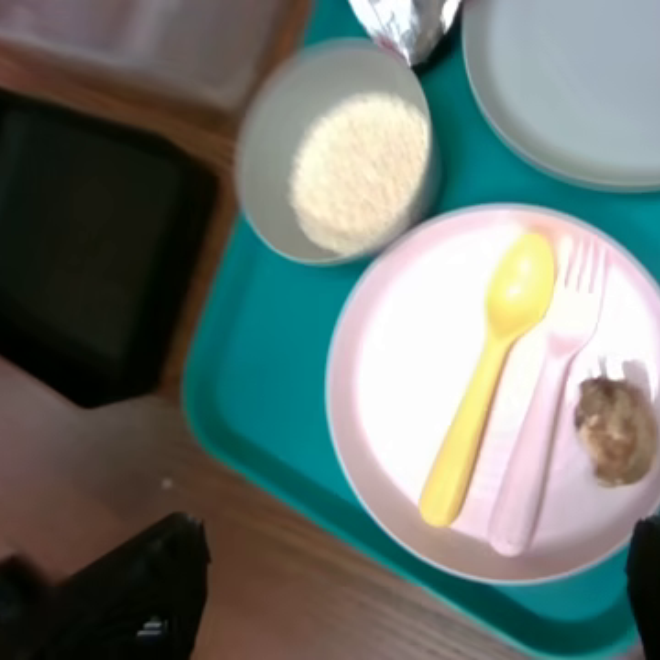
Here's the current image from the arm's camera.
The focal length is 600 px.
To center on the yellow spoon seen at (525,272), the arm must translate right.
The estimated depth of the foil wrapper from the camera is 32.8 cm.
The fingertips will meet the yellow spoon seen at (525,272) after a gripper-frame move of 5.3 cm right, 2.9 cm down and 21.4 cm forward.
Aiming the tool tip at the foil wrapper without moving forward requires 0.9 cm left and 8.2 cm up.
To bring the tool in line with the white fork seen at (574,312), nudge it right.
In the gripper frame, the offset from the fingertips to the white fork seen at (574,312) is 7.7 cm right, 4.5 cm down and 20.1 cm forward.
